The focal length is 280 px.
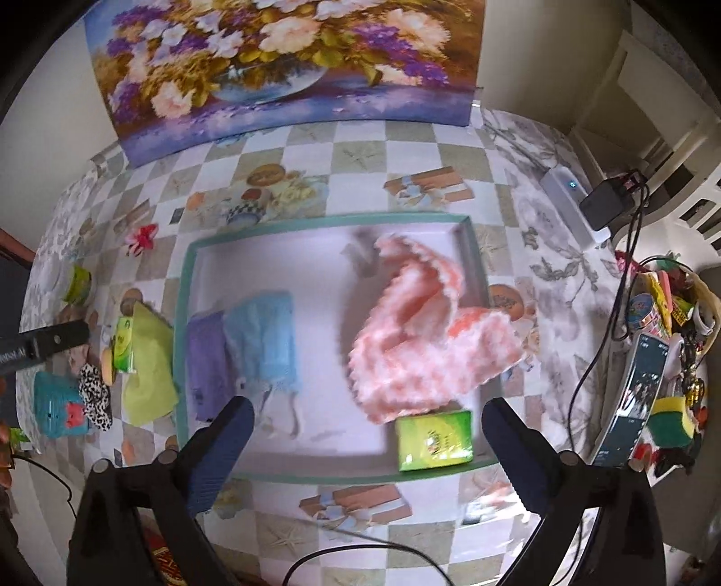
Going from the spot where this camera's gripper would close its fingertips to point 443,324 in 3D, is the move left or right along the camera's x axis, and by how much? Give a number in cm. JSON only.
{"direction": "right", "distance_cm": 5.2}

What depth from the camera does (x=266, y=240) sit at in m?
0.266

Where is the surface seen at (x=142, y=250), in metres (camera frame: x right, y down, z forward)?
(-0.311, -0.092, 0.285)

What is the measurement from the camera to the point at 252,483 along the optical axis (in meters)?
0.221

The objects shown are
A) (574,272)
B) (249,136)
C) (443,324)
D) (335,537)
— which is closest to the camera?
(443,324)

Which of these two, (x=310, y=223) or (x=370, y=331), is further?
(x=310, y=223)

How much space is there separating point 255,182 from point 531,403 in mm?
400

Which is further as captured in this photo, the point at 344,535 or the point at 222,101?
the point at 222,101

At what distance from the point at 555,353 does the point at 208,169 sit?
50.0 cm

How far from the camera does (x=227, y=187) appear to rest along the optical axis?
0.981 feet

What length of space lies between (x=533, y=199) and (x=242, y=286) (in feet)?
1.188

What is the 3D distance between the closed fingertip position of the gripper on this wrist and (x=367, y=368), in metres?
0.094

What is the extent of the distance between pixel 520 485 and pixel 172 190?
0.480 meters

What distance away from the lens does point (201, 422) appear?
0.230m

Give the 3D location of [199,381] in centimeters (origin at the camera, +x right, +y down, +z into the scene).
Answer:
(-15.5, 6.0, 22.2)

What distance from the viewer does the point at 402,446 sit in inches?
8.02

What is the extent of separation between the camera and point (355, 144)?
1.003 feet

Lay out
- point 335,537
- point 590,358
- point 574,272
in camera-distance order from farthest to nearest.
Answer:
1. point 574,272
2. point 590,358
3. point 335,537

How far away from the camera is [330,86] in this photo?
27.1cm

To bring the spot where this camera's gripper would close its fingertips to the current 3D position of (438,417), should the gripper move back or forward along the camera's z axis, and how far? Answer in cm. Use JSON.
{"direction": "forward", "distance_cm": 8.0}

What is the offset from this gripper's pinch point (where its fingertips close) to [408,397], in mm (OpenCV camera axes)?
(36, 32, 96)

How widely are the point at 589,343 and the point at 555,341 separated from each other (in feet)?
0.185

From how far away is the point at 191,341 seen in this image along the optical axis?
0.709 feet

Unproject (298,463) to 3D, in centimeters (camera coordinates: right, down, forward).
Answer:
(-6.1, 13.4, 22.4)

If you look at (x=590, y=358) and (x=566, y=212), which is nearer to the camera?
(x=590, y=358)

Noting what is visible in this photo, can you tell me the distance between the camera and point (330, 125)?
31.8 cm

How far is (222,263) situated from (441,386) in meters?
0.254
